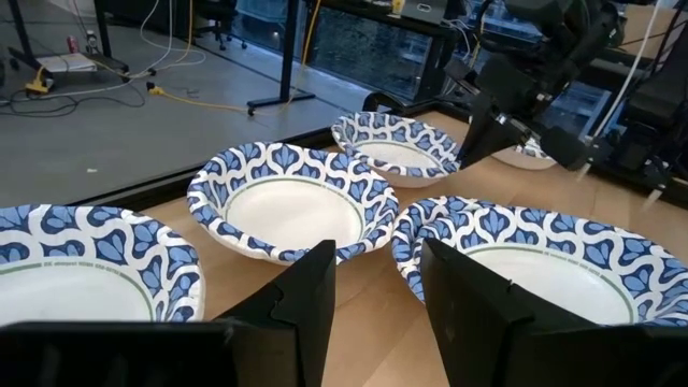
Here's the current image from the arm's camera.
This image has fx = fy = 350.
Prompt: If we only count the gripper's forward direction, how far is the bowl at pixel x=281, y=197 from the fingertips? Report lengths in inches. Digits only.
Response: 9.6

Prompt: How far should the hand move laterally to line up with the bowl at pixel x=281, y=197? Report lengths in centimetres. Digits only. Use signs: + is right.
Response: -8.0

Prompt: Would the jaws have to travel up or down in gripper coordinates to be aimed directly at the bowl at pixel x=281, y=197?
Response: down

